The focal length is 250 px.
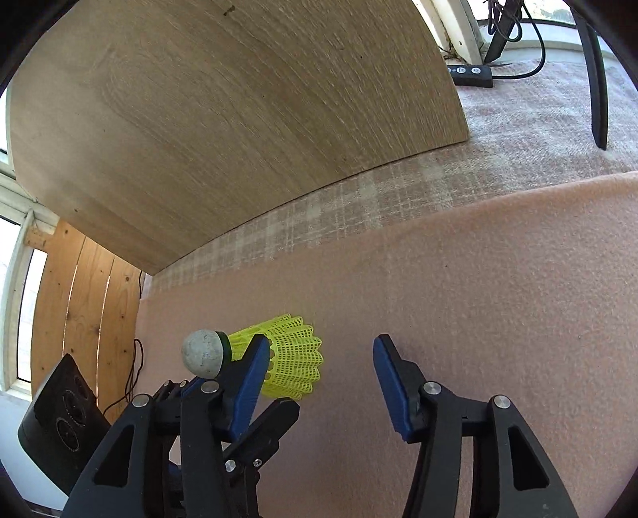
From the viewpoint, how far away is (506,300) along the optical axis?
0.093m

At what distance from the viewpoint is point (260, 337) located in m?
0.107

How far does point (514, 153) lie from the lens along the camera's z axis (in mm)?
101

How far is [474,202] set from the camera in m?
0.114

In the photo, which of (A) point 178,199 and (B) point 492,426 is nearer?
(B) point 492,426

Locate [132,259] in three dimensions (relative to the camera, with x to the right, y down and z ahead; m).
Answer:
(-0.338, -0.032, 0.347)

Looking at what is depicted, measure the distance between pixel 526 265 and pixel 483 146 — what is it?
0.082 m

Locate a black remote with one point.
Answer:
[471, 75]

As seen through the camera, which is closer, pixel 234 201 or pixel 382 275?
pixel 382 275

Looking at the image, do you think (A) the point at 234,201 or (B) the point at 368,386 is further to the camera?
(A) the point at 234,201

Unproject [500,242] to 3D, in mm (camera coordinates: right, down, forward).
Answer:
(92, -18, 101)

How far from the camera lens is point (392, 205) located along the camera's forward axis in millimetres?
146

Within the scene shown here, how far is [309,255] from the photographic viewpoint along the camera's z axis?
0.175 m

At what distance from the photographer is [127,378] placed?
0.365m

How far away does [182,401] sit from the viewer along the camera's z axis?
0.207 feet

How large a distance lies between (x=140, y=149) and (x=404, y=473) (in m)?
0.300

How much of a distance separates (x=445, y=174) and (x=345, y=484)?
0.657 feet

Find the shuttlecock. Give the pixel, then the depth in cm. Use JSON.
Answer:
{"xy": [295, 359], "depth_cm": 13.5}

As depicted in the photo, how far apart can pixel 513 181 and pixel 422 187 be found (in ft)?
0.193
